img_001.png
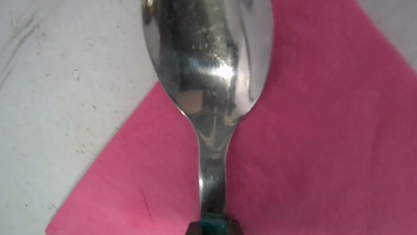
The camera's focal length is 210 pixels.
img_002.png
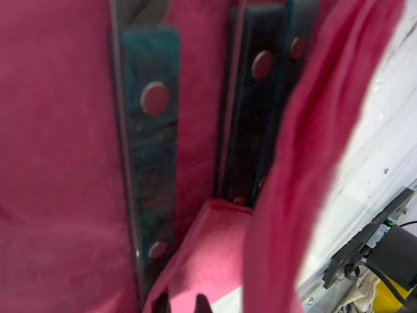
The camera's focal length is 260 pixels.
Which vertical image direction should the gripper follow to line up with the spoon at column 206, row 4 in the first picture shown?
up

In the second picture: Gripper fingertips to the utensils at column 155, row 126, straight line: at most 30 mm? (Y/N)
N

